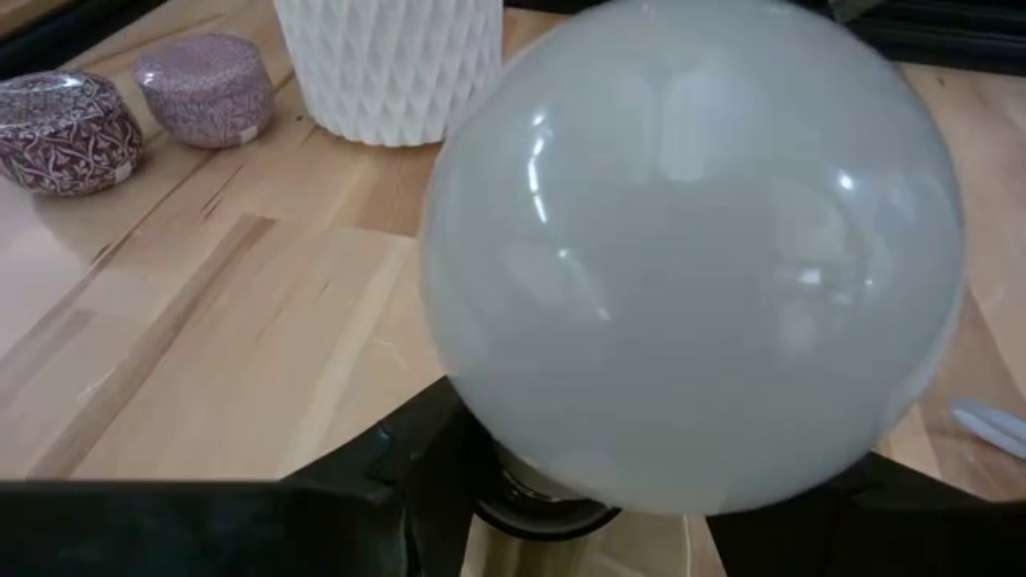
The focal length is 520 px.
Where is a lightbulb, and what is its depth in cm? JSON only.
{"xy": [690, 255], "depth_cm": 5.2}
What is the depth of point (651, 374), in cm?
5.4
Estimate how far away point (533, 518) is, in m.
0.101
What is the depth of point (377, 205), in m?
0.259
